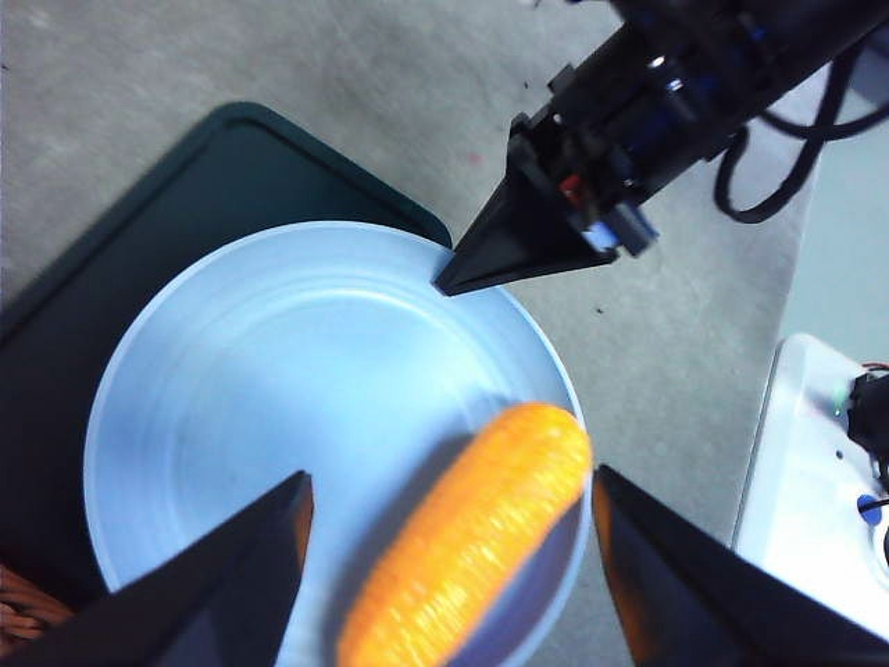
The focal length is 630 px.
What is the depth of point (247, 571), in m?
0.09
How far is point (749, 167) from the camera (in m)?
0.53
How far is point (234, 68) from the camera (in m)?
0.41
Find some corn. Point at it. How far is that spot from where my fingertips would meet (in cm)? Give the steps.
Where the fingertips would meet: at (460, 485), depth ≈ 12.3 cm
Corn: at (466, 544), depth ≈ 24.1 cm
Forward = object depth − fingertip depth = 24.1 − 12.3 = 11.8 cm
Right of the fingertips ≈ 0.3 cm
Down from the fingertips ≈ 5.0 cm
Distance = √(forward² + right² + down²) = √(11.8² + 0.3² + 5.0²) = 12.8 cm
